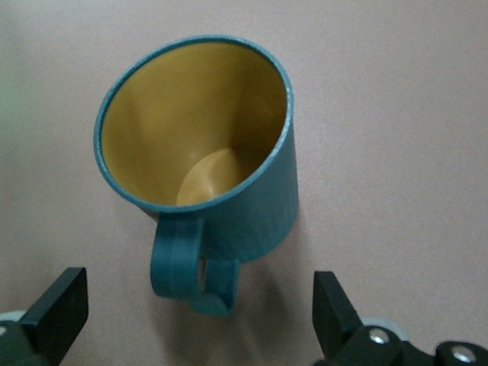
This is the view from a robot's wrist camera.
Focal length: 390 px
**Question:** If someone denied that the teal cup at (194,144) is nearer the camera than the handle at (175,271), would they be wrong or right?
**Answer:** Right.

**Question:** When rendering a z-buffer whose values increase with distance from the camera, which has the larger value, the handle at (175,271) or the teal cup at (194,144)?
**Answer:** The teal cup.

